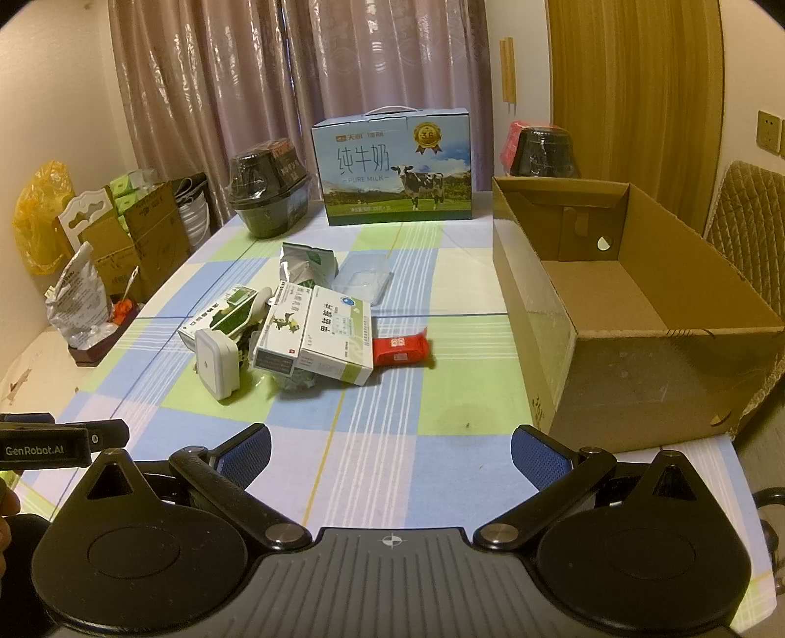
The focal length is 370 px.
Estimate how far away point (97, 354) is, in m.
0.880
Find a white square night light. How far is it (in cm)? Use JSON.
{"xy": [216, 363], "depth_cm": 33.3}
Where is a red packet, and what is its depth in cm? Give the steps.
Position in the image: (400, 350)
Endpoints: (373, 354), (429, 344)
Size in the image = √((429 - 373)² + (354 - 344)²) = 57 px
Physical size ≈ 5.7 cm
Distance from the camera = focal length · physical size / size in the image = 370 · 5.7 / 57 = 37.0 cm
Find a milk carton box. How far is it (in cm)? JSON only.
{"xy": [395, 167], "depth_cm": 59.0}
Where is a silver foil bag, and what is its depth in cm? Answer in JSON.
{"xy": [307, 263], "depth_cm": 46.5}
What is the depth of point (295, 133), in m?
1.381
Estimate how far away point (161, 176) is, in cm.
159.1
